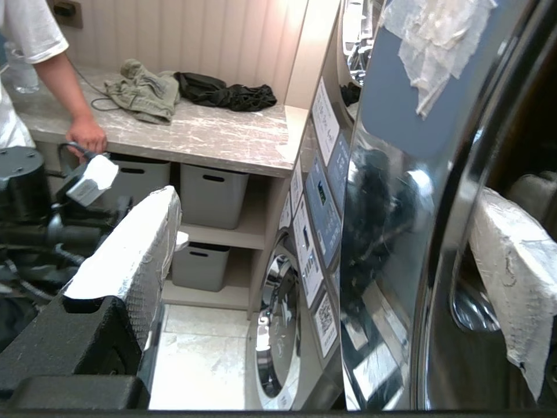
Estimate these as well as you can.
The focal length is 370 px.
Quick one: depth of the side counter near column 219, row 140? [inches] 48.2 in.
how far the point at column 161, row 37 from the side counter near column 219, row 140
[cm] 46.4 cm.
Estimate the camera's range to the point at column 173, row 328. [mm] 1663 mm.
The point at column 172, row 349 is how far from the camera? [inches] 63.4 in.
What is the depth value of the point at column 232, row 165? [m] 1.173 m.
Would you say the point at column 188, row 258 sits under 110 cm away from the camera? No.
